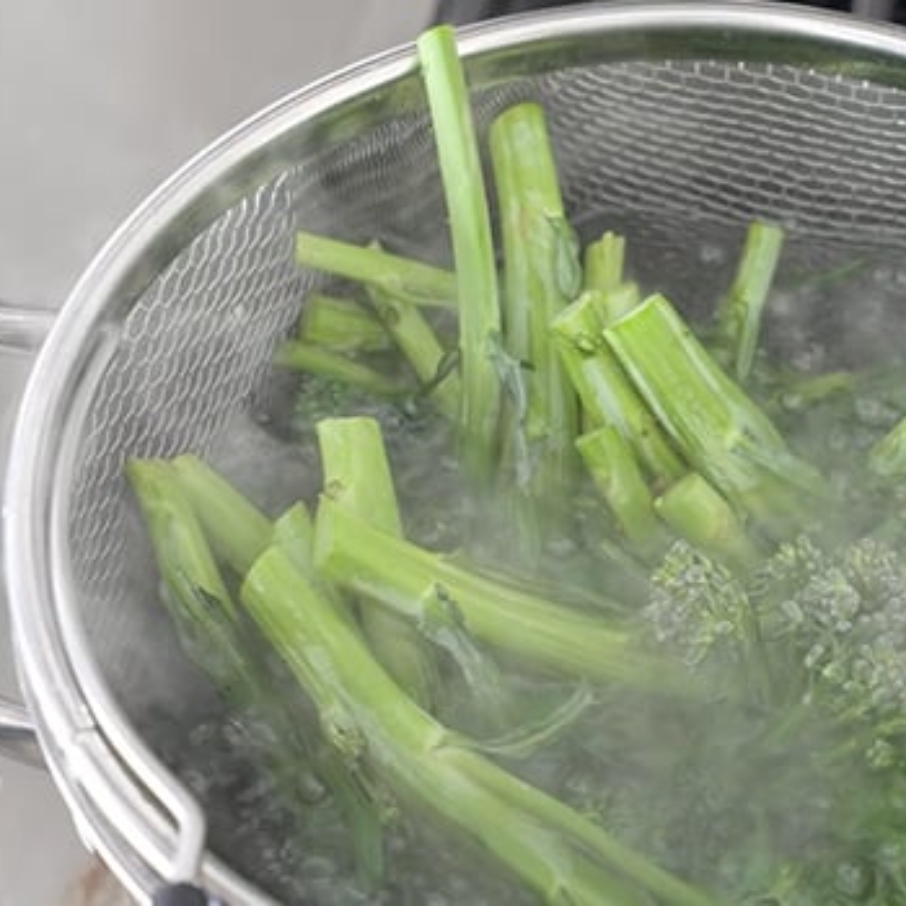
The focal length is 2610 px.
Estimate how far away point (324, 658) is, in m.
0.44
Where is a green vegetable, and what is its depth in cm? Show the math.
Location: (467, 254)
Edges: (441, 27), (487, 487)
Size in pixels = √((487 - 441)² + (487 - 27)²) = 462 px
Actual size ≈ 8.5 cm
Distance = focal length · actual size / size in pixels = 2610 · 8.5 / 462 = 48.0 cm
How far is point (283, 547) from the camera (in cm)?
45.4
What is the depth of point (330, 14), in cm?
60.8
